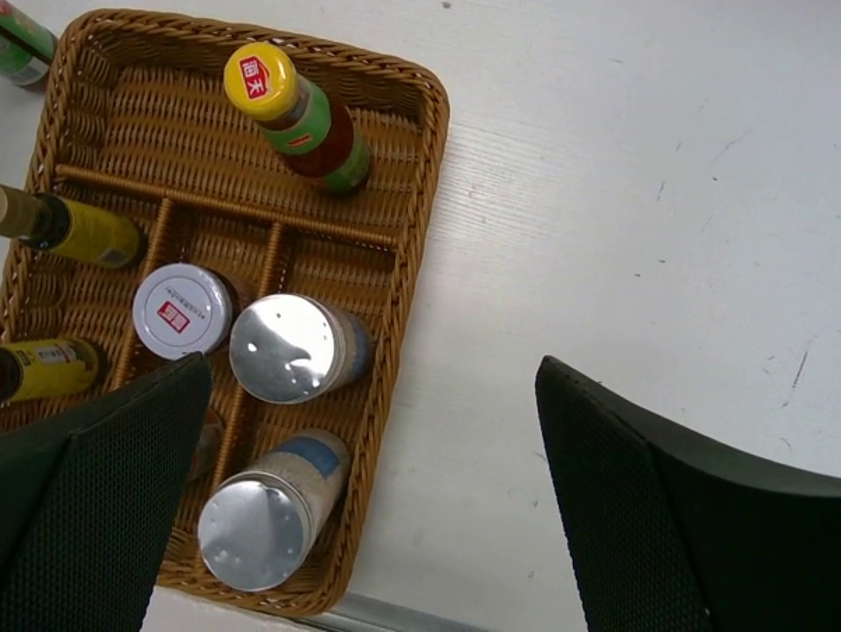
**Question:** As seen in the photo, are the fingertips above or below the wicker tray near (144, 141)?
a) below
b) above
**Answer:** a) below

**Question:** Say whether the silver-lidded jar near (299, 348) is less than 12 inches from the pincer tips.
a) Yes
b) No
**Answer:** a) Yes

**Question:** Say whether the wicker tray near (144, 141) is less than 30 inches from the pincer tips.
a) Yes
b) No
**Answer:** a) Yes

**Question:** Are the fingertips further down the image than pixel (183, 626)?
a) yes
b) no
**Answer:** b) no

